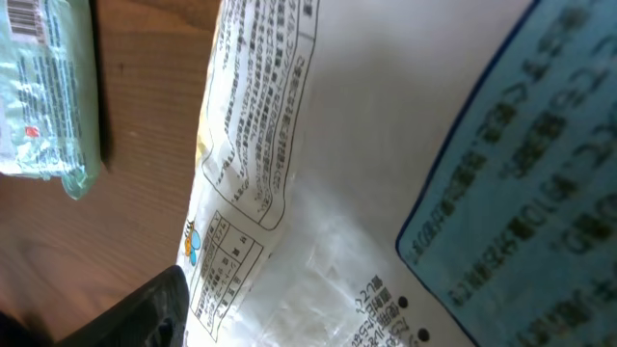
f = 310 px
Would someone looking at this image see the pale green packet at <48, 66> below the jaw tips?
no
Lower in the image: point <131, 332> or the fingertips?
point <131, 332>
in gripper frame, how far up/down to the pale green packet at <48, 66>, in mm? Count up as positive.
55
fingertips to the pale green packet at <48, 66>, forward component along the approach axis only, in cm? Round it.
8
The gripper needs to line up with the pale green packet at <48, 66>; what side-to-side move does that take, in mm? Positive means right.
-124
